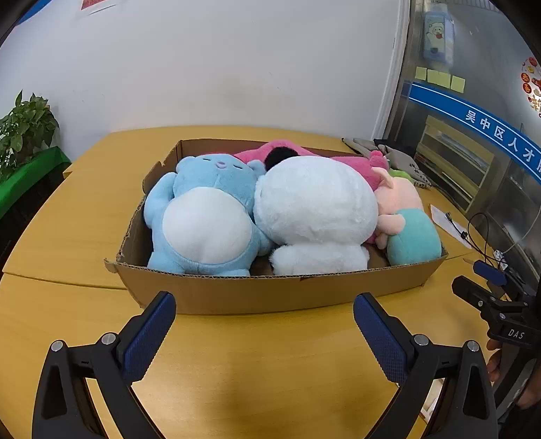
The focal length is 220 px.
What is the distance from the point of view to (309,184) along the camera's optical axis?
0.217 meters

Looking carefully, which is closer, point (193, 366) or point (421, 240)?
point (193, 366)

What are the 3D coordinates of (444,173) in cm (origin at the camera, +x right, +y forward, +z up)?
(78.4, 72.3, 22.0)

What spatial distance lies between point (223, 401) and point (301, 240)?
188 mm

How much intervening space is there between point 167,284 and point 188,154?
1.147ft

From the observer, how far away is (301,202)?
215 mm

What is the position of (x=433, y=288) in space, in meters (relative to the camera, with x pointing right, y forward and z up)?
(0.305, 0.301, -0.124)

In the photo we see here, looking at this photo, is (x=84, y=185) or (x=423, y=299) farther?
(x=84, y=185)

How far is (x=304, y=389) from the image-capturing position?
169mm

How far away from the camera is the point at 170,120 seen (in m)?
0.776

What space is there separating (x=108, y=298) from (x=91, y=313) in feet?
0.108

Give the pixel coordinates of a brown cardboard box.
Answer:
[268, 293]

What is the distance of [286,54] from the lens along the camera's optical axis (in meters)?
0.694

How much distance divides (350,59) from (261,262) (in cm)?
98.4

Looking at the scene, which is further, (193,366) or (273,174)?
(273,174)

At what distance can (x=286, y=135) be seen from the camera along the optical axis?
33.31 inches

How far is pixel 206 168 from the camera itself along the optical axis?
24.3 cm

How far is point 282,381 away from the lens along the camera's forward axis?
17.5 cm
